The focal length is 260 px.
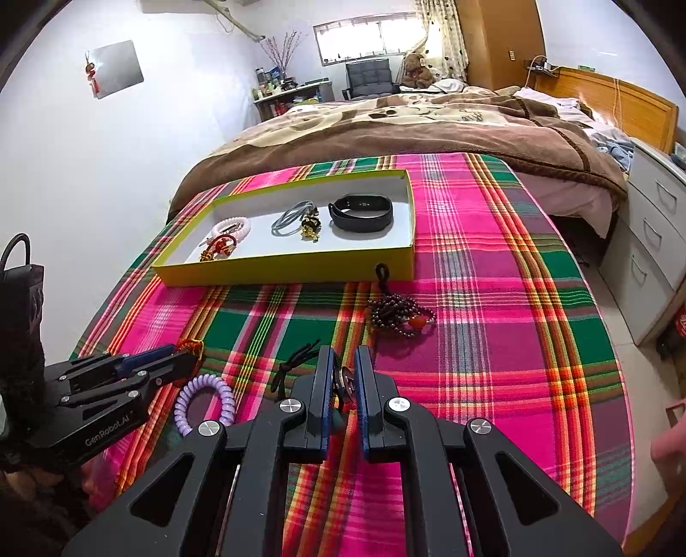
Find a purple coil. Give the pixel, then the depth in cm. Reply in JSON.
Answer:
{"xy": [206, 396], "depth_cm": 15.8}

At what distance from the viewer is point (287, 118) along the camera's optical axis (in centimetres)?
113.8

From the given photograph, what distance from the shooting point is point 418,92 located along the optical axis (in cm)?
188.0

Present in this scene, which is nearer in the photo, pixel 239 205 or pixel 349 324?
pixel 349 324

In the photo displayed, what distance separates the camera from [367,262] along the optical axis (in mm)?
187

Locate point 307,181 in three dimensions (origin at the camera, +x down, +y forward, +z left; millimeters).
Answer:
(-130, 305, 41)

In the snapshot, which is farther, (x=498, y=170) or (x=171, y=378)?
(x=498, y=170)

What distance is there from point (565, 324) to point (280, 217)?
30.4 cm

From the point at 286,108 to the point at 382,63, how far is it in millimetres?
1101

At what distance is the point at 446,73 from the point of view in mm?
1830

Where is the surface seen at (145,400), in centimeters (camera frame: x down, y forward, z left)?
(6.5, 11.2, 11.3)

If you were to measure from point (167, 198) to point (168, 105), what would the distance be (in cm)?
70.5

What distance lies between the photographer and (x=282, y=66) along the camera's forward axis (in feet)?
6.847

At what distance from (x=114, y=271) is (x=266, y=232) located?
141.2 centimetres

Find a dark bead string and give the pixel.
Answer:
[401, 315]

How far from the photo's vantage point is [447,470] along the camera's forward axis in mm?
47

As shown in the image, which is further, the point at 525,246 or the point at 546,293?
the point at 525,246

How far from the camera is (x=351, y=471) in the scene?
112 millimetres

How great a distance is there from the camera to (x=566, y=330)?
0.131 m
